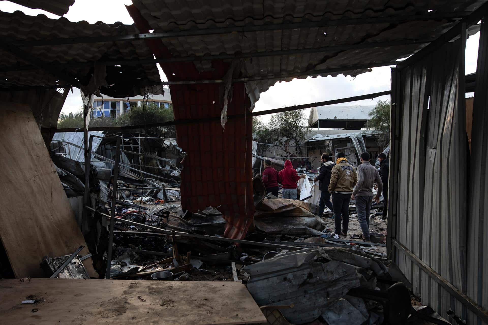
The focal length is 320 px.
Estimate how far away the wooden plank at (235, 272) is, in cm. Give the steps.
Endpoints: (232, 261), (236, 281)
True size: about 29.1 cm
Apparent size = sqrt((236 - 232)^2 + (281 - 261)^2) = 20 px
Distance from the camera = focal length * true size / apparent size = 320 * 29.1 / 20 = 465.6 cm
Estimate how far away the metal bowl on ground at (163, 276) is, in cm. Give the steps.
Endpoints: (150, 275), (173, 275)
True size: about 33.1 cm
Apparent size = 173 - 150 = 23 px
Distance from the camera = focal length * true size / apparent size = 320 * 33.1 / 23 = 460.5 cm
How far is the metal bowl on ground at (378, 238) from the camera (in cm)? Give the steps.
Endpoints: (370, 236), (385, 237)
True size: about 36.0 cm
Apparent size = sqrt((385 - 370)^2 + (237 - 236)^2) = 15 px
Distance from the camera = focal length * true size / apparent size = 320 * 36.0 / 15 = 768.0 cm
